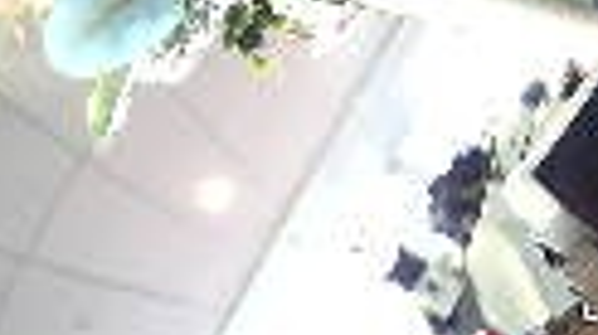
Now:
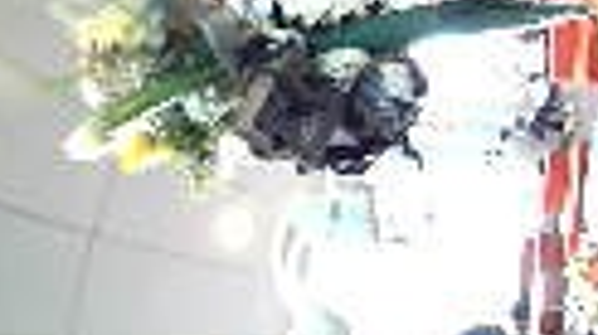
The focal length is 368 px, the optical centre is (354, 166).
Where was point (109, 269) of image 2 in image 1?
[87, 197]
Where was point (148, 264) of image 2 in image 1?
[125, 203]
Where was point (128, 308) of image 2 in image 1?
[93, 241]
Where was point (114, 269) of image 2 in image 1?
[91, 198]
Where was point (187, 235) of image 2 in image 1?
[170, 186]
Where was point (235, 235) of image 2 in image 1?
[215, 199]
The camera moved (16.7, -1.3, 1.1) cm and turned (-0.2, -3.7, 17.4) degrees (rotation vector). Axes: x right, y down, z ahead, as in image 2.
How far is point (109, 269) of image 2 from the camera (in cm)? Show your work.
Same point in image 1: (87, 197)
Lens distortion: too large to triangulate
Depth by eye ≈ 183.6 cm
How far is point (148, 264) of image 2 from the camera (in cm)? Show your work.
Same point in image 1: (125, 203)
Lens distortion: too large to triangulate
Depth by eye ≈ 210.2 cm
